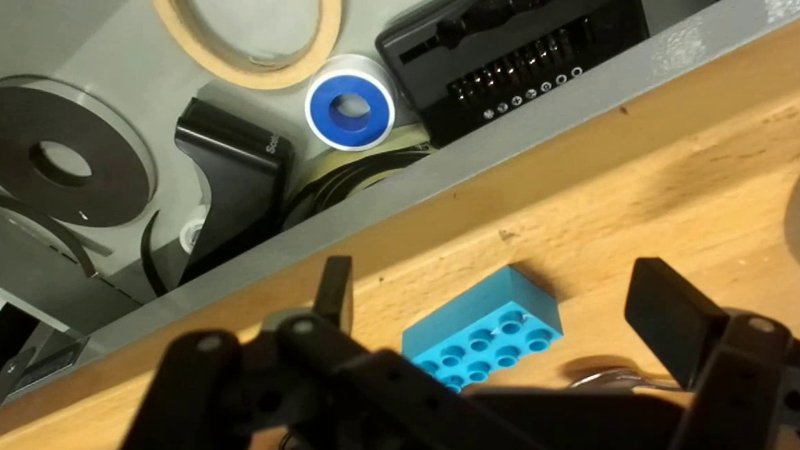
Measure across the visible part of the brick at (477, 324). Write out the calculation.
Actual size ≈ 4.4 cm
Edges: (459, 295), (506, 368)
Size in pixels = √((506 - 459)² + (368 - 295)²) = 87 px
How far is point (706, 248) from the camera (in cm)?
23.1
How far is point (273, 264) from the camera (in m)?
0.318
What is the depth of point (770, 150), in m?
0.196
